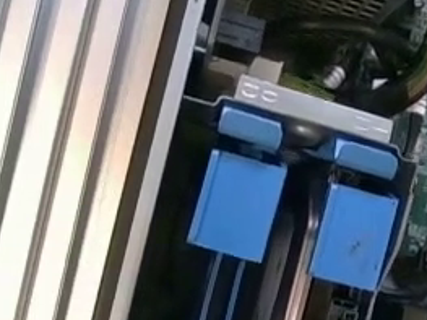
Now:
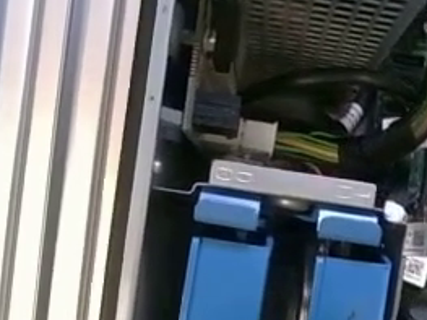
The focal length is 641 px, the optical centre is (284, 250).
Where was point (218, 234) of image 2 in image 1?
[237, 150]
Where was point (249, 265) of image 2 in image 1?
[265, 184]
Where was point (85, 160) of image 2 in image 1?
[56, 86]
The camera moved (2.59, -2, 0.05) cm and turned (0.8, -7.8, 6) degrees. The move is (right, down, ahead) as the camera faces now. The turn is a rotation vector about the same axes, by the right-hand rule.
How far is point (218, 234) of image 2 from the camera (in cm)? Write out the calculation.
Match in image 1: (237, 150)
Lens distortion: small
With the camera's turn undone = (237, 150) rotated by (-0.8, 7.8, -6) degrees = (315, 160)
Disparity in x = 315 - 218 = 97 px
Pixels from centre = 315 - 284 = 31 px
Depth = (focal length * move right - pixels from centre * move ahead) / disparity = (641 * 2.59 - 31 * 0.05) / 97 = (1660.19 - 1.55) / 97 = 1658.64 / 97 = 17.1 cm
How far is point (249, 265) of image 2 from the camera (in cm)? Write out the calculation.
Match in image 1: (265, 184)
Lens distortion: small
With the camera's turn undone = (265, 184) rotated by (-0.8, 7.8, -6) degrees = (346, 191)
Disparity in x = 346 - 249 = 97 px
Pixels from centre = 346 - 284 = 62 px
Depth = (focal length * move right - pixels from centre * move ahead) / disparity = (641 * 2.59 - 62 * 0.05) / 97 = (1660.19 - 3.1) / 97 = 1657.09 / 97 = 17.1 cm
